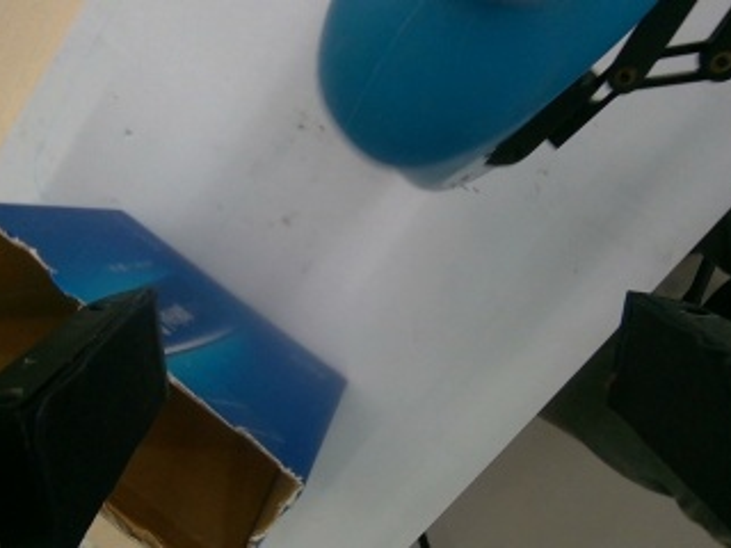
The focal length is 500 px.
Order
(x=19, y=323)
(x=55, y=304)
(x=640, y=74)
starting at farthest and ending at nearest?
(x=55, y=304) > (x=19, y=323) > (x=640, y=74)

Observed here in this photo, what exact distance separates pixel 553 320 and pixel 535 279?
0.036 meters

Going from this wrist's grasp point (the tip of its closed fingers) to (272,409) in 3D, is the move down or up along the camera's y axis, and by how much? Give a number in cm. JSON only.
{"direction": "down", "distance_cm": 7.5}

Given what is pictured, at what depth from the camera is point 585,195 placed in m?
0.386

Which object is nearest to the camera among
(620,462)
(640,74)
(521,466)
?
(640,74)

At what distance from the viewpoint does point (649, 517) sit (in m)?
1.102

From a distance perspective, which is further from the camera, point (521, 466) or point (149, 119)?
point (521, 466)

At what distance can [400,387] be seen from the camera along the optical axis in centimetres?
41.7

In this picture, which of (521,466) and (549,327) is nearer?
(549,327)

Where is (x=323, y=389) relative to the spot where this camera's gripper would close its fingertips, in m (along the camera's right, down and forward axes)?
(-0.035, 0.079, 0.259)

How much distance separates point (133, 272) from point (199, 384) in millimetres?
109

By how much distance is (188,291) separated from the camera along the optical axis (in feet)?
1.181

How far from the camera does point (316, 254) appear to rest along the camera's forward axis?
1.340ft

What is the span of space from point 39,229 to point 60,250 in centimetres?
2.1

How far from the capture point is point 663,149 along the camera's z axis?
1.239ft

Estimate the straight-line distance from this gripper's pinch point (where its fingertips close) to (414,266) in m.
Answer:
0.292

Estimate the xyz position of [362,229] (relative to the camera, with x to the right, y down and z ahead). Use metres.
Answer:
(-0.003, -0.036, 0.403)

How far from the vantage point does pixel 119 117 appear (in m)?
0.407

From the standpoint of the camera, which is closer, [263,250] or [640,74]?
[640,74]

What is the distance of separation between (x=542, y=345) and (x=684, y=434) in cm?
33.5

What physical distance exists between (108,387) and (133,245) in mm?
322

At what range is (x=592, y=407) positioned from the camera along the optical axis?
515 millimetres

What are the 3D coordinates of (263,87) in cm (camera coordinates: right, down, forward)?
(-8.2, -15.0, 39.4)

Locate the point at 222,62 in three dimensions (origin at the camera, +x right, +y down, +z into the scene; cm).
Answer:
(-11.6, -17.1, 39.4)

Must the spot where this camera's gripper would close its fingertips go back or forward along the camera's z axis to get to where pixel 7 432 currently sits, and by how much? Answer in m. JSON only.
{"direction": "back", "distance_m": 0.057}

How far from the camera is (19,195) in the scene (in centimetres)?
42.3

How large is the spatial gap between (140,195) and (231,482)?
9.76 inches
